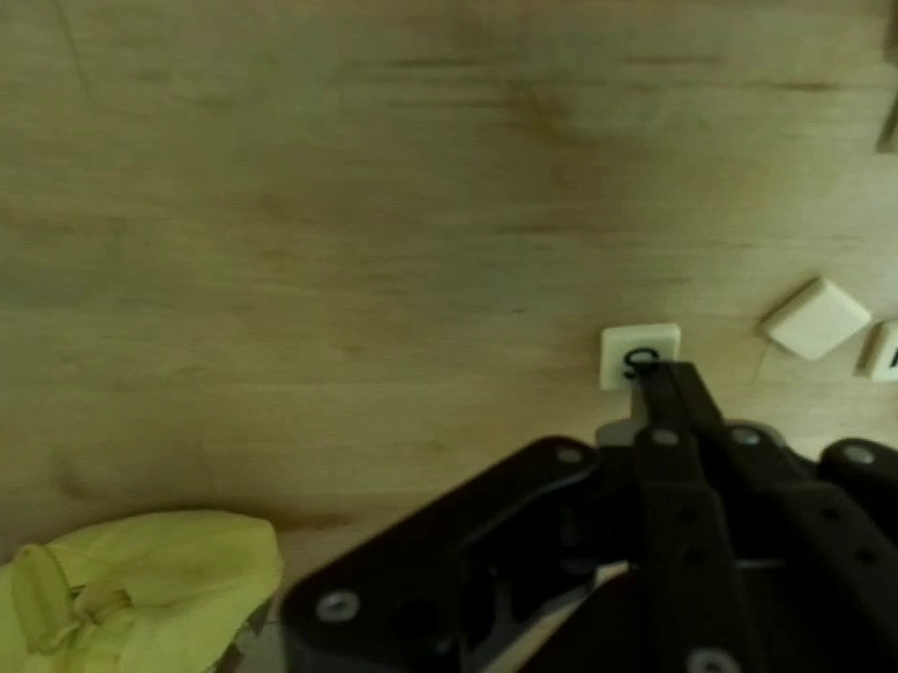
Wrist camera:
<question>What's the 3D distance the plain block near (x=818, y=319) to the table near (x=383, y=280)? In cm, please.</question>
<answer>roughly 10 cm</answer>
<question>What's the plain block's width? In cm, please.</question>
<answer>roughly 2 cm</answer>
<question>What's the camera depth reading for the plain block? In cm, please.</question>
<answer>roughly 16 cm</answer>
